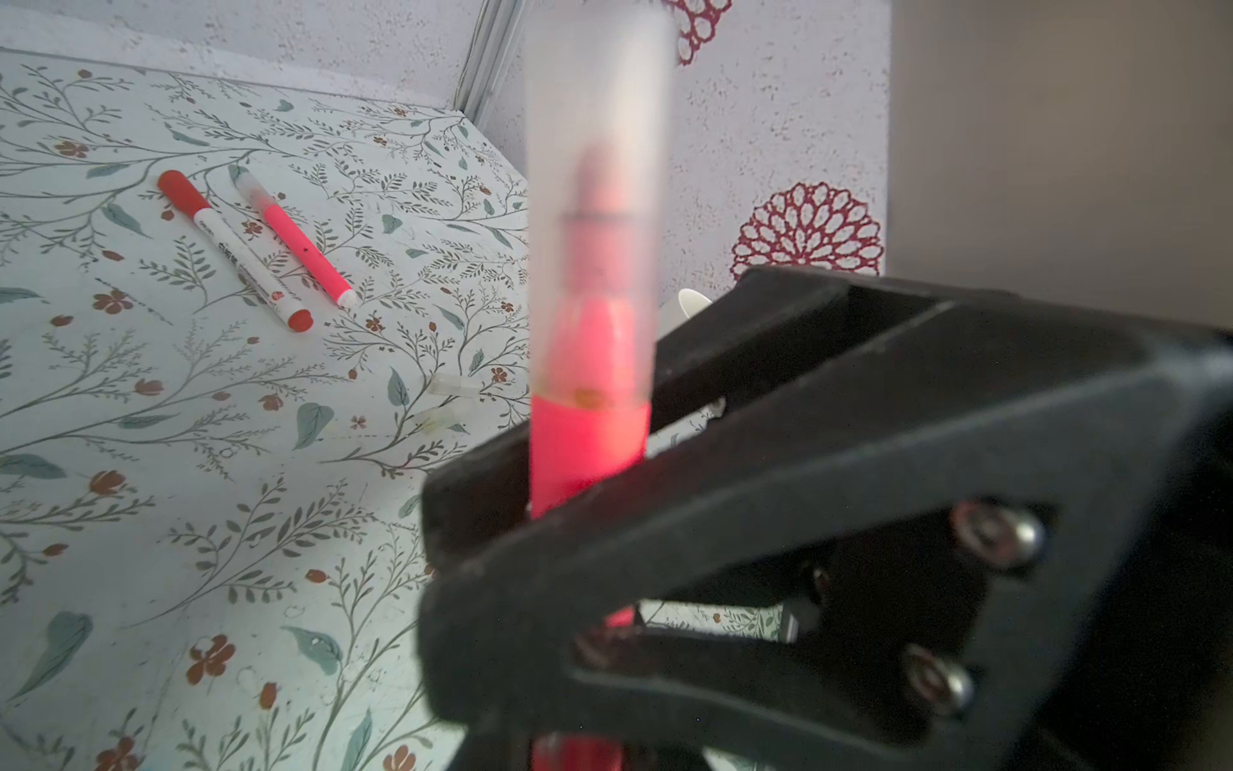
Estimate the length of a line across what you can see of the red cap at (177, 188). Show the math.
True size: about 3.5 cm
Opposite edges: (164, 172), (197, 211)
Size in the image = sqrt((197 - 164)^2 + (211 - 172)^2) = 51 px
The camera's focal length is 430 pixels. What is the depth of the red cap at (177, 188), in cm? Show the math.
Distance = focal length * true size / size in the image = 430 * 3.5 / 51 = 29.5 cm
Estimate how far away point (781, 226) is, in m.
0.549
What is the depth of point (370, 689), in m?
0.070
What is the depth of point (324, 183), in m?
0.409
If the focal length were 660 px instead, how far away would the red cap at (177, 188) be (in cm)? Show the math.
Distance = focal length * true size / size in the image = 660 * 3.5 / 51 = 45.3 cm
